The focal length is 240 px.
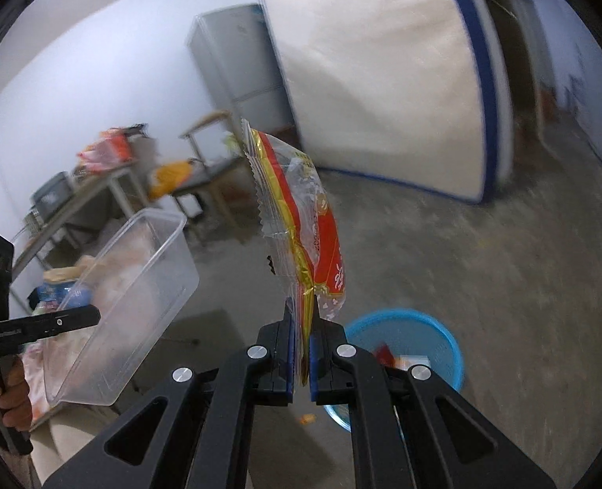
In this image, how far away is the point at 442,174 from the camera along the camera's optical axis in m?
0.97

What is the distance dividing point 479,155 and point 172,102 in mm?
2401

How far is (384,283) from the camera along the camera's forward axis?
0.75 meters

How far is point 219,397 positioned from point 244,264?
3.636ft

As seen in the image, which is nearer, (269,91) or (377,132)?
(377,132)

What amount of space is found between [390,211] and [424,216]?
16.6 centimetres

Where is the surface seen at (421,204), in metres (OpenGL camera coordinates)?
(0.565, 0.186, -1.023)

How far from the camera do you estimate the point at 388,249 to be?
0.88 metres

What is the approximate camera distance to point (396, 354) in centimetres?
46.0

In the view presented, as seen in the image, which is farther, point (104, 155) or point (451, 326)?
point (104, 155)

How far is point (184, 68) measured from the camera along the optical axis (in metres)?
1.66

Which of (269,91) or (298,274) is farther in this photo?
(269,91)

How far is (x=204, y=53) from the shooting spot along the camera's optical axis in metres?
1.39

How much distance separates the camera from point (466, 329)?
50.8cm

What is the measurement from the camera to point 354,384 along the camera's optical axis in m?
0.06

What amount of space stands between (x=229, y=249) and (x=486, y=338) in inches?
48.65

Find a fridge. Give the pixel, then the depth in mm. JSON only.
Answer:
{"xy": [238, 61], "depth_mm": 1432}

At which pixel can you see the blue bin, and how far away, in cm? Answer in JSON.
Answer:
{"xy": [415, 344], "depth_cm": 42.6}

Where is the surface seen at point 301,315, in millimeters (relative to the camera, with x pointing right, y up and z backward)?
(0, -28, -92)
